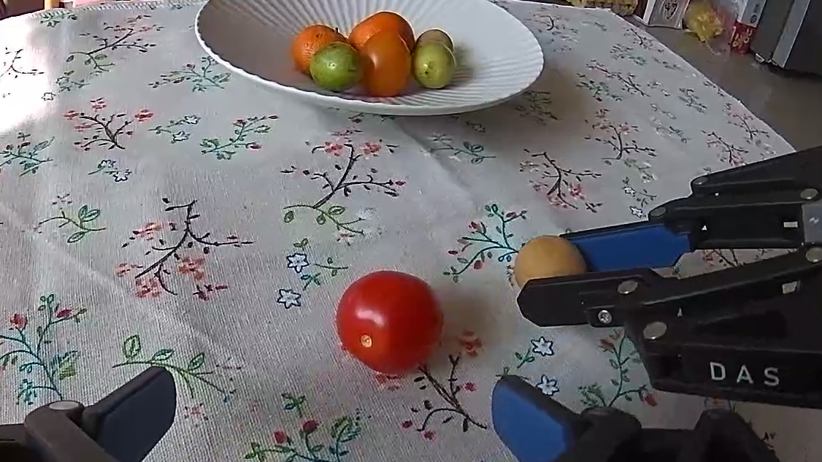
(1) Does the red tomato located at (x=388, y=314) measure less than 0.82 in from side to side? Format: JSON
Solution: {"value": false}
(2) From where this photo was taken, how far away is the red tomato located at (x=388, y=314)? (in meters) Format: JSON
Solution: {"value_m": 0.174}
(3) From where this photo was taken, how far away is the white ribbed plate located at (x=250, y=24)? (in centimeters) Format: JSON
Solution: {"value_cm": 32.0}
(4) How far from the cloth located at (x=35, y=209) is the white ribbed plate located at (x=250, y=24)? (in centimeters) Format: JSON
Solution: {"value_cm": 17.8}
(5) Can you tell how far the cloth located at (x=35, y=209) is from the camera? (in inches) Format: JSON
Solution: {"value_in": 8.9}
